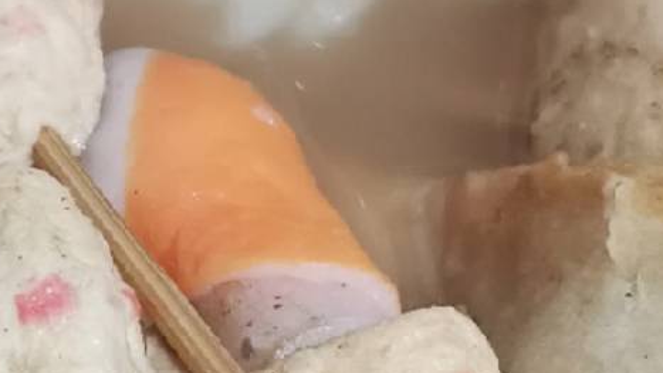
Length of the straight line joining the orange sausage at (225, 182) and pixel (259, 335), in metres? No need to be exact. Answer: 0.02 m
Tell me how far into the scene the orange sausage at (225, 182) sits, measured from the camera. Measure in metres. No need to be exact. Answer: 0.21 m
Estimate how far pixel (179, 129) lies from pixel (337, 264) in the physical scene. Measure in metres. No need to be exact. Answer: 0.02 m
